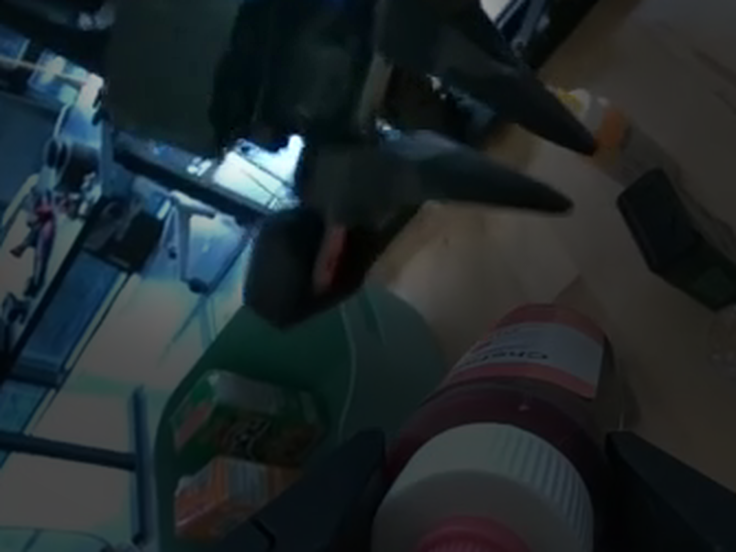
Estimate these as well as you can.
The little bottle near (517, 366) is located 0.6 in from the end effector's fingertips.
